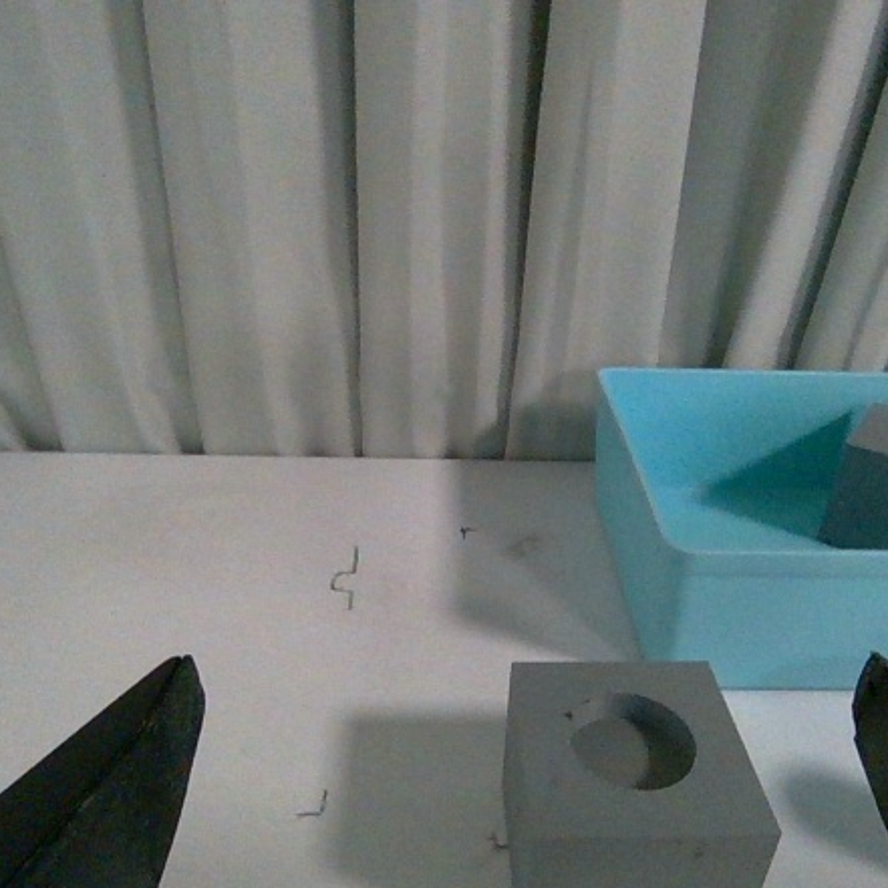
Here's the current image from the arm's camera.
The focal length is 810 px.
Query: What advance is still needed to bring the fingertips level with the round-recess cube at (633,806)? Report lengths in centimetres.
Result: About 11.8 centimetres along the axis.
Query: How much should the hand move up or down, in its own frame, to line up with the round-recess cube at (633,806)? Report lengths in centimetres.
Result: It's 17.5 centimetres down in the gripper's frame.
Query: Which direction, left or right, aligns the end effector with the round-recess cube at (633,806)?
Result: Right!
